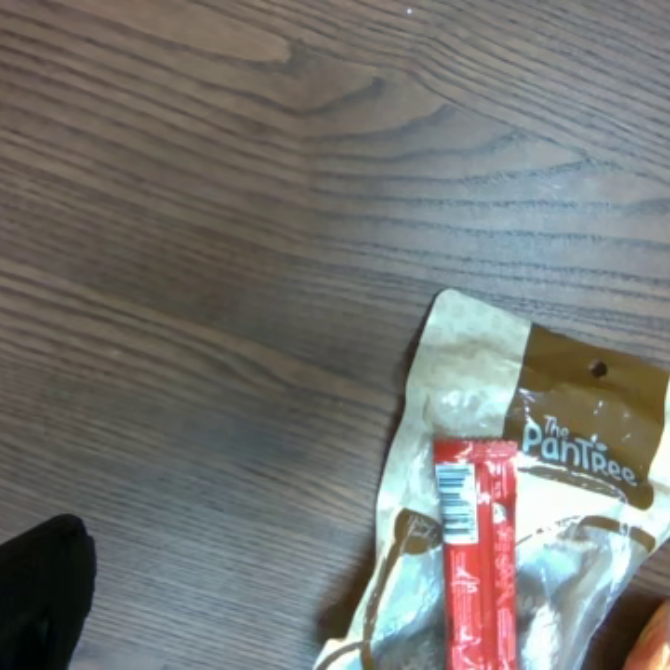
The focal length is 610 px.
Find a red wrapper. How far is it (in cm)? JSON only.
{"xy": [473, 462], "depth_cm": 24.4}
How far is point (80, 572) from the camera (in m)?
0.092
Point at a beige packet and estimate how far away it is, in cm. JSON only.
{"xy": [622, 430], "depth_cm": 25.8}
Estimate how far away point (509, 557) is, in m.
0.246
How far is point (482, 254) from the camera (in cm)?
26.2
